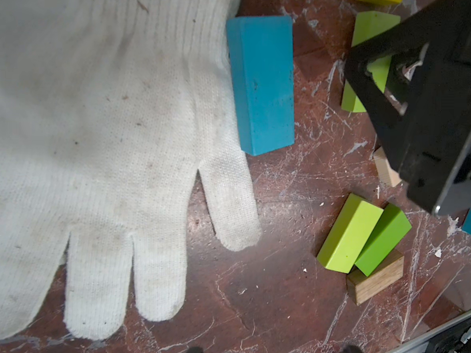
* **grip width for the blue block at pixel <260, 37> (centimetres):** 3.2
* **the white knitted glove at pixel <92, 116> distance from lens (centimetres):** 11.8
* **spatial distance the blue block at pixel <260, 37> to the white knitted glove at pixel <92, 116> (centimetres):** 8.2
* **the blue block at pixel <260, 37> camera range (centimetres):** 12.6
